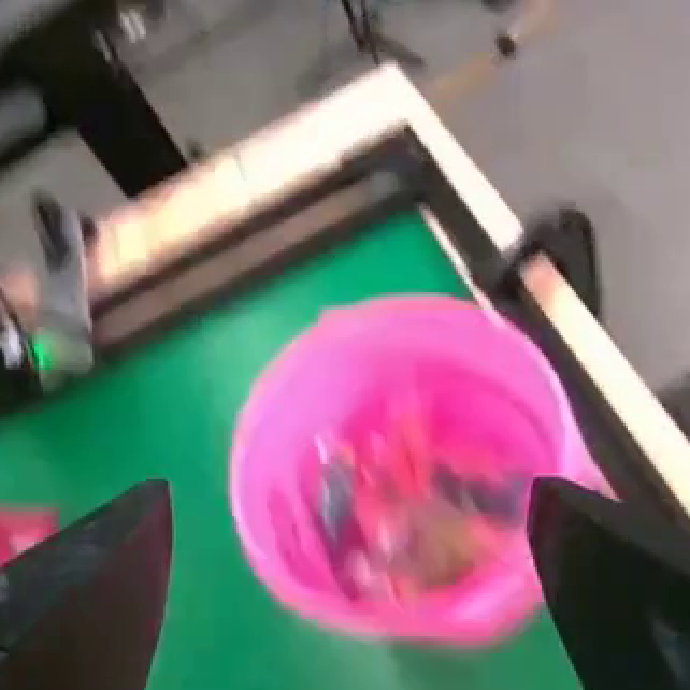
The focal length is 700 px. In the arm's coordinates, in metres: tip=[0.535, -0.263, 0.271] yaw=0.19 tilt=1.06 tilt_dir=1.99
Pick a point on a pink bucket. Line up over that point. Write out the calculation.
Pink bucket: pixel (347, 506)
Going straight down, the gripper lands: below the picture
Error right in the picture ~ -0.070 m
Error up in the picture ~ 0.119 m
Picture right, in the arm's axes = (cos(yaw), sin(yaw)) = (cos(0.19), sin(0.19)) = (0.982, 0.189)
Picture up, in the arm's axes = (-sin(yaw), cos(yaw)) = (-0.189, 0.982)
Move = error right * picture right + error up * picture up = -0.070 * (0.982, 0.189) + 0.119 * (-0.189, 0.982) = (-0.091, 0.104) m
New position = tip + move = (0.535, -0.263) + (-0.091, 0.104) = (0.444, -0.159) m
Distance to move = sqrt((-0.091)**2 + 0.104**2) = 0.138 m
Lined up before moving (within 0.02 m)? 0.138 >= 0.02, so no
